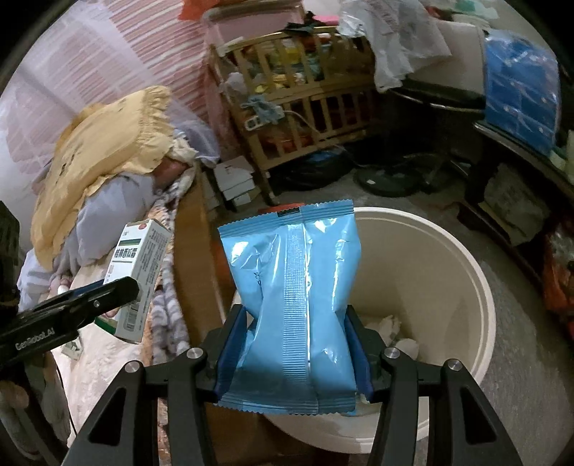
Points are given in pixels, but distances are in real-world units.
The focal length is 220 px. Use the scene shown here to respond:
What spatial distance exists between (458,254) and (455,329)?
0.293ft

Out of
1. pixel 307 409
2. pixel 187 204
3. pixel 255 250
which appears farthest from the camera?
pixel 187 204

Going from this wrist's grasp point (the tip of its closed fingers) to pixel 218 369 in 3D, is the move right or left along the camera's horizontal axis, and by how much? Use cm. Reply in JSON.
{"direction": "left", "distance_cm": 2.7}

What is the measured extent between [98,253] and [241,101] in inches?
30.10

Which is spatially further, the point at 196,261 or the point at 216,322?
the point at 196,261

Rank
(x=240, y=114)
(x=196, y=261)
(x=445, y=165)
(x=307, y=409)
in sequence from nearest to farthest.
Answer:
(x=307, y=409) < (x=196, y=261) < (x=240, y=114) < (x=445, y=165)

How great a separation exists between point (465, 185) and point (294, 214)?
122.0 cm

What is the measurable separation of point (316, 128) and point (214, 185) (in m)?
0.583

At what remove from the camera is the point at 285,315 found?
0.097 meters

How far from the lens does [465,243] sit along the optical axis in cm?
66.0

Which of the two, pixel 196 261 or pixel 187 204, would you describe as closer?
pixel 196 261

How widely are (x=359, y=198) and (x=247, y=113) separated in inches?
25.31

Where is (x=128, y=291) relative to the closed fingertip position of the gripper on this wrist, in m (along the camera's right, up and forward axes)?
(-0.120, 0.009, 0.002)

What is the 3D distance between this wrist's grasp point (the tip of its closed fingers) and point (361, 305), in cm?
28.8

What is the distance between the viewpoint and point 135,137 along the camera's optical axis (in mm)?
356

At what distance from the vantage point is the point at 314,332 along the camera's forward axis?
0.297 feet

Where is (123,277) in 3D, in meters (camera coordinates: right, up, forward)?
(-0.122, -0.017, 0.129)

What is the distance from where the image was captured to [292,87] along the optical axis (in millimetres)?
760

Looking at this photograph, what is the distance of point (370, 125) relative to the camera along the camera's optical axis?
991 mm

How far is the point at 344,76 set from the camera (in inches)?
30.38

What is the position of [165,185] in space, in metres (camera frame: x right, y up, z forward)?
(-0.295, 0.164, 0.454)

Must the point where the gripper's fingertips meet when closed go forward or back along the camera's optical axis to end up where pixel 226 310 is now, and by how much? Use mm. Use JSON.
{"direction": "forward", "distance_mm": 109}

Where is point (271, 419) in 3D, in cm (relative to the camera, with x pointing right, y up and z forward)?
(-1.3, -12.6, 13.4)

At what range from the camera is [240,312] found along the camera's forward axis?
4.18 inches

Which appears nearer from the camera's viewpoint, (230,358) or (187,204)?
(230,358)

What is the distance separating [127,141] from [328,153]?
914 mm

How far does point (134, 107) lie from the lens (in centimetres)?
38.1
